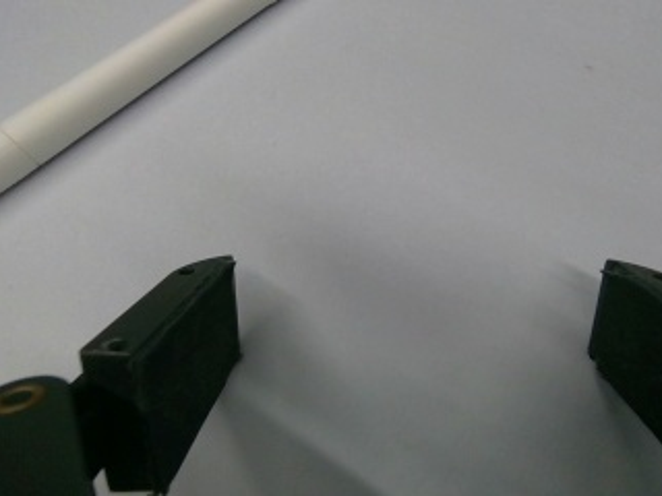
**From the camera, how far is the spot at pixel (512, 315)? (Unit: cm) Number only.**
10.3

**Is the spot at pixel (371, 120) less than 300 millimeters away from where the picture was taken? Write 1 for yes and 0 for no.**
1

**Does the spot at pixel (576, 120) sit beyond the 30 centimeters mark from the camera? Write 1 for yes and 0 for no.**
0

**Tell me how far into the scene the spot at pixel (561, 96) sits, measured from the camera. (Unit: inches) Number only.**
5.2

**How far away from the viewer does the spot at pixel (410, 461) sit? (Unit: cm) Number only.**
9.1

